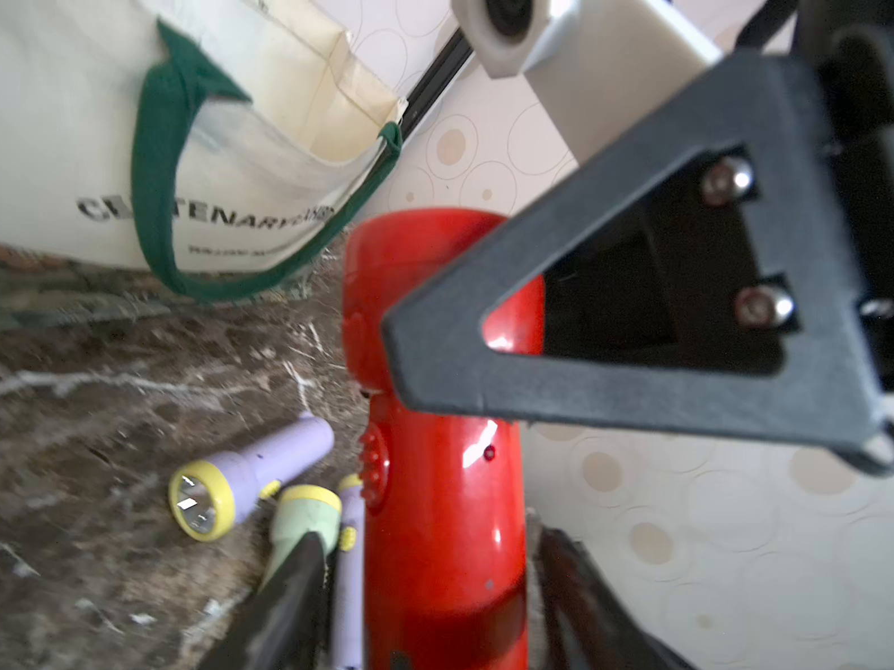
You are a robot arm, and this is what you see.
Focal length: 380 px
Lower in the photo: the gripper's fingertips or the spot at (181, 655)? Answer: the spot at (181, 655)
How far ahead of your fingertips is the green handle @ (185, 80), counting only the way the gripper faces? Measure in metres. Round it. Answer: around 0.10 m
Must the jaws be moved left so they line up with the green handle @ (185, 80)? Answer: yes
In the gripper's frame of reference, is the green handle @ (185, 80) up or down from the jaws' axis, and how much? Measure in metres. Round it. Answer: up by 0.10 m
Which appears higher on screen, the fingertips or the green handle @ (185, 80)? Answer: the green handle @ (185, 80)
